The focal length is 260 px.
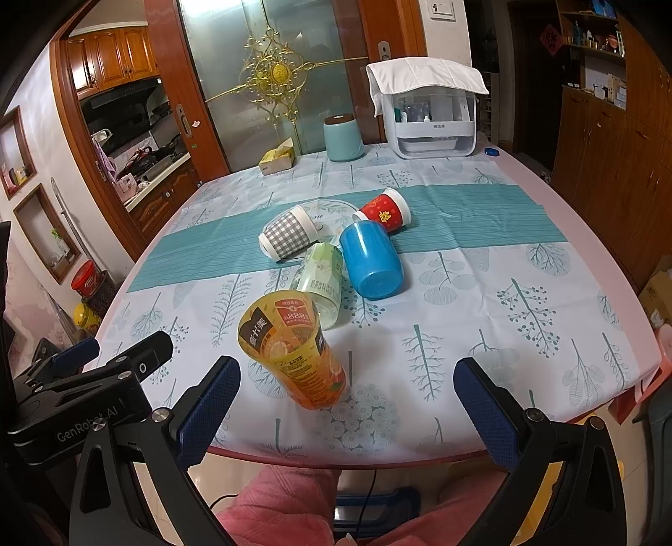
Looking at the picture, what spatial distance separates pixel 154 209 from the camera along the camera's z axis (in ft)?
4.73

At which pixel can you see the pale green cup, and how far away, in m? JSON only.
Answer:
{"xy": [321, 281], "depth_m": 0.322}

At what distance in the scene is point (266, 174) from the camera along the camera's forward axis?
0.82 m

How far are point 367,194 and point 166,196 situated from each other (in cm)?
182.3

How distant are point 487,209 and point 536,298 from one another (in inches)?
9.91

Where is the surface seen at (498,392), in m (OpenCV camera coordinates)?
(0.056, 0.038, 0.077)

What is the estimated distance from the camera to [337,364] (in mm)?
254

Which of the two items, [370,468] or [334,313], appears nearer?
[370,468]

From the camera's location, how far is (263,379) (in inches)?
12.30

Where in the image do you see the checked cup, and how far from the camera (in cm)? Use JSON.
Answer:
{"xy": [288, 234], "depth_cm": 43.3}

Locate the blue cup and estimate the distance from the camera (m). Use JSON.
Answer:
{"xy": [372, 262], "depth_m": 0.341}

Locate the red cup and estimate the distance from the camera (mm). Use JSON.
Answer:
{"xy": [384, 214], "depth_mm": 426}

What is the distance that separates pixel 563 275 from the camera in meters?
0.33

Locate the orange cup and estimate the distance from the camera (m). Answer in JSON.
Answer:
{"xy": [291, 350], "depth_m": 0.181}

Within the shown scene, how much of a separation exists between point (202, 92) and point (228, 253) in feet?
2.60

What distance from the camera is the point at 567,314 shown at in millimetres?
285

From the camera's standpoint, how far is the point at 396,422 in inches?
9.93

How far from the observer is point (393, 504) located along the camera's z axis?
654 millimetres

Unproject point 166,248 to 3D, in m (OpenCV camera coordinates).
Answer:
(-0.536, -0.120, 0.624)

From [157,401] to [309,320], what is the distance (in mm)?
333

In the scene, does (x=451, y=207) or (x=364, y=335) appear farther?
(x=451, y=207)

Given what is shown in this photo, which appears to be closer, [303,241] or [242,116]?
[303,241]
